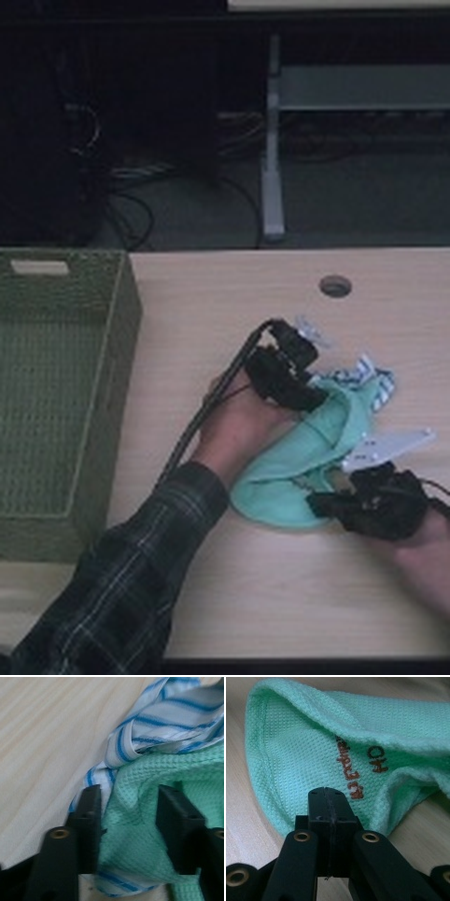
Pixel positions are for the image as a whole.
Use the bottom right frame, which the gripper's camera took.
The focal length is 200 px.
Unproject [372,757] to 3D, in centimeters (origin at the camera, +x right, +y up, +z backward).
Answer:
(1.7, 1.5, -10.4)

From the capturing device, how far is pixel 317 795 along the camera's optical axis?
92 millimetres

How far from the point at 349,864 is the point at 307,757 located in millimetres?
61

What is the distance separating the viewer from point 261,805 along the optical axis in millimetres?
101

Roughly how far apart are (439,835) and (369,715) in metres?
0.077

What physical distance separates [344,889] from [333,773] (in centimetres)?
5.4

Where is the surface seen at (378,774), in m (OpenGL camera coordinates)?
(0.019, 0.007, -0.102)

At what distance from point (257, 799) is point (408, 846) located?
3.27 inches

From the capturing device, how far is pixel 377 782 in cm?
10.1

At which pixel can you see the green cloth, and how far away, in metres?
[317,737], 0.116 metres

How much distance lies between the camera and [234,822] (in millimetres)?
115

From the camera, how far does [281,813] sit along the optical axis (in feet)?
0.310

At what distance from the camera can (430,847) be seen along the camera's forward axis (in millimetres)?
108

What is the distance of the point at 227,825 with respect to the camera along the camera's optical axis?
114 millimetres

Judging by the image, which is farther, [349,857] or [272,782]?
[272,782]

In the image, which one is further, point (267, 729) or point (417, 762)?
point (267, 729)

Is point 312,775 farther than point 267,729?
No

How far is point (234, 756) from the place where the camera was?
14.0 cm
